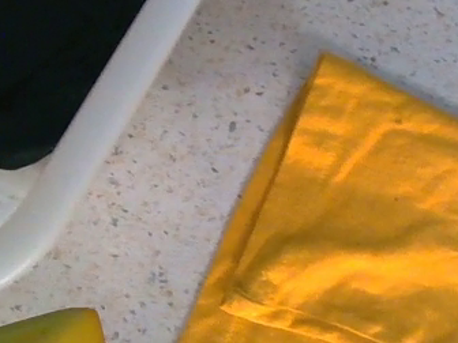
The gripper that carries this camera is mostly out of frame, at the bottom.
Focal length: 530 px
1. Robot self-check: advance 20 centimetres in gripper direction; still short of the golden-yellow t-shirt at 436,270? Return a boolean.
false
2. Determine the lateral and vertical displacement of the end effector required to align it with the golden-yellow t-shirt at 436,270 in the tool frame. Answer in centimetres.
5.8 centimetres right, 8.5 centimetres down
